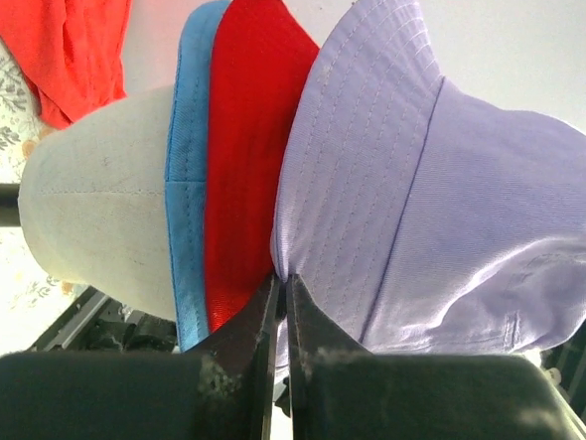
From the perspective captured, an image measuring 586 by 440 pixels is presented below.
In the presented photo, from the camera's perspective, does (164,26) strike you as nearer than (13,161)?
No

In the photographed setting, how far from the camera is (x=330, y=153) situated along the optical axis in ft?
0.476

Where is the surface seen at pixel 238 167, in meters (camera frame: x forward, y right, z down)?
(0.134, -0.019, -0.018)

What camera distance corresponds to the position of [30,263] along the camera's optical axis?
1.622 feet

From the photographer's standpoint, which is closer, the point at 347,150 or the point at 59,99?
the point at 347,150

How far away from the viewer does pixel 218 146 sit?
13.1cm

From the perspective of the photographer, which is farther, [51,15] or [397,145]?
[51,15]

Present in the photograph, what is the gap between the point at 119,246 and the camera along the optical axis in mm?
164

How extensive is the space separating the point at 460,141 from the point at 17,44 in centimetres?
52.8

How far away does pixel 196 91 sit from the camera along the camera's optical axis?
133mm

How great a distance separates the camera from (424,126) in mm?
159

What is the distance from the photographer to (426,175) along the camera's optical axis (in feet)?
0.511

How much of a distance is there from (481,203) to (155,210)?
0.128 m

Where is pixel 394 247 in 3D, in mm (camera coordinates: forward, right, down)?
(156, 41, 11)

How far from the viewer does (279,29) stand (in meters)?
0.138

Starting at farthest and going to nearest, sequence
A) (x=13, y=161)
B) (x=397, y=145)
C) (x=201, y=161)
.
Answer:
(x=13, y=161), (x=397, y=145), (x=201, y=161)

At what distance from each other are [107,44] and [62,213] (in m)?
0.587

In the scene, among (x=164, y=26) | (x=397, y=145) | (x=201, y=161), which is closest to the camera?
(x=201, y=161)

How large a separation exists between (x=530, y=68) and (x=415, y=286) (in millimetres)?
769

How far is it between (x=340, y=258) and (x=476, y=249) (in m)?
0.054

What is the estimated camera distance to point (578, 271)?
0.544 ft

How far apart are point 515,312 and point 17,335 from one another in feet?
1.798

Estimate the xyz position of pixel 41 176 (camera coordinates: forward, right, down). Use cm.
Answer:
(18.1, -11.9, -2.1)
